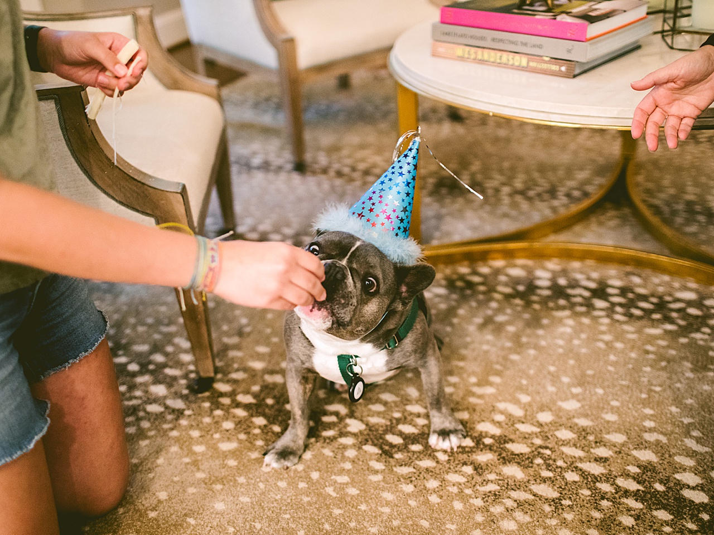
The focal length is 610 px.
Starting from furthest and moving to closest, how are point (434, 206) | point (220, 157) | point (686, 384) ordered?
point (434, 206), point (220, 157), point (686, 384)

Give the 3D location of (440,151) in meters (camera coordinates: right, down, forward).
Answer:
(0.38, -0.52, 2.76)

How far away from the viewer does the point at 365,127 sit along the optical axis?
10.0ft

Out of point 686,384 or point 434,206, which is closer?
point 686,384

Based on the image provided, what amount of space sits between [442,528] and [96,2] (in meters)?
3.80

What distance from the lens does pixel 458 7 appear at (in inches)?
62.6

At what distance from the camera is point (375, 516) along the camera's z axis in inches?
47.6

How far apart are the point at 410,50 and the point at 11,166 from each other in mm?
1233

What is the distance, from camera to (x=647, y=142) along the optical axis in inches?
46.6

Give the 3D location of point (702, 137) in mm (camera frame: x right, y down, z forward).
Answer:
(1539, -577, 2736)

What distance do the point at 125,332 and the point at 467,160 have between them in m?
1.60

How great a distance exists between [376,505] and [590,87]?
1027mm

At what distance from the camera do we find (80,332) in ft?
3.64

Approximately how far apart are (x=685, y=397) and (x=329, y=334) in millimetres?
907

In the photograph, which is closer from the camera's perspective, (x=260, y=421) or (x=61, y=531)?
(x=61, y=531)

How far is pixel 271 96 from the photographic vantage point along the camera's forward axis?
11.6 ft

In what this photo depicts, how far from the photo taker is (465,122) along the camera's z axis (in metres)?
3.08

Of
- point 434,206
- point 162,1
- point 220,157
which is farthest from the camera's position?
point 162,1

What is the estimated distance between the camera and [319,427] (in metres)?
1.44

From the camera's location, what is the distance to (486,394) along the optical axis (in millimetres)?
1498

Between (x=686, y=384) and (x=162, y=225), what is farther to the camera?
(x=686, y=384)

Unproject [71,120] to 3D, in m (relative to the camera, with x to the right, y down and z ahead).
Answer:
(-0.57, -0.30, 1.23)

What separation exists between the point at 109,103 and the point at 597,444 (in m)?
1.54
